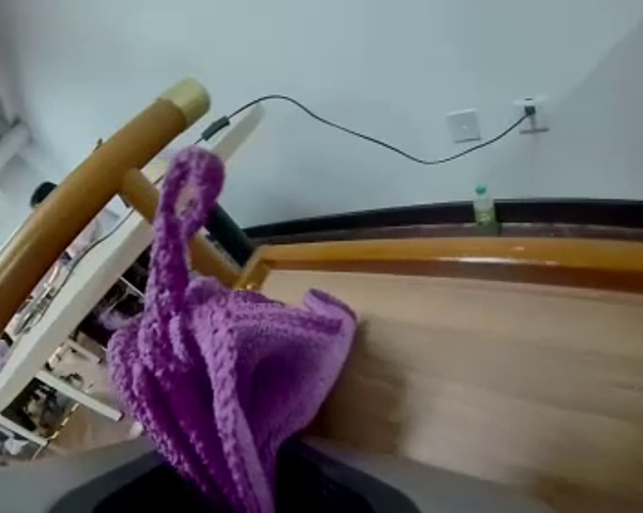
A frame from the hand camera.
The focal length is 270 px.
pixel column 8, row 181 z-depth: 200.6 centimeters
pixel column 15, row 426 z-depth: 100.0 centimeters
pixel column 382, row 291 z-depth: 13.2 centimeters
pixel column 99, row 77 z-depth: 111.6 centimeters
